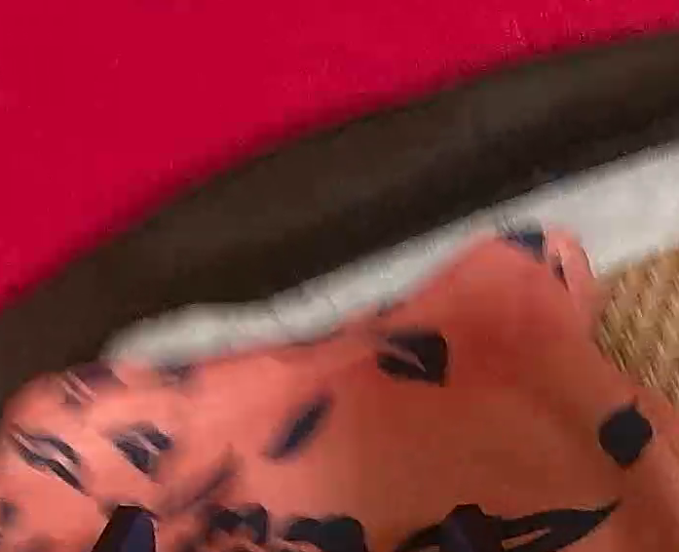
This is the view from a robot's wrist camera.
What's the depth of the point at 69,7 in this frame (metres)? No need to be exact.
about 0.25 m
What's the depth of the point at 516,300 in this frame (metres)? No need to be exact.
about 0.17 m
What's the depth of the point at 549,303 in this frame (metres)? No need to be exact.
about 0.17 m
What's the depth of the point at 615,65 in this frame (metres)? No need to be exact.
about 0.26 m
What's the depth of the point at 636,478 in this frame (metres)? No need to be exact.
about 0.12 m
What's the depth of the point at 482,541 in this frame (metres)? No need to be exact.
about 0.10 m
